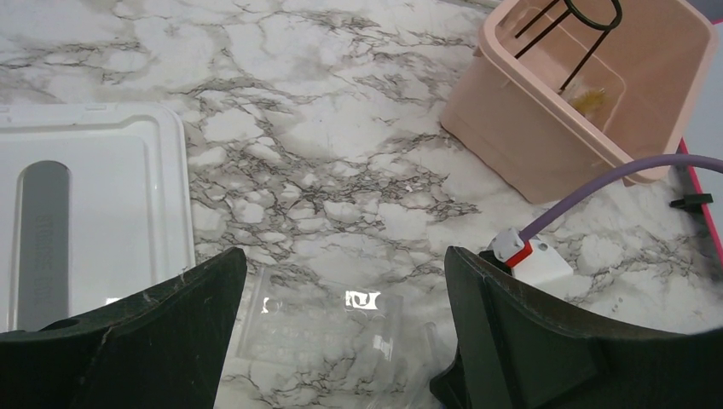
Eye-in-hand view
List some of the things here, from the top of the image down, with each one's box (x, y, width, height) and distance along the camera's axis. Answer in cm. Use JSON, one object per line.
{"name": "pink plastic bin", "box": [441, 0, 276, 204], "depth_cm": 36.5}
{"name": "white plastic tray", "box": [0, 103, 194, 228], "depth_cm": 31.1}

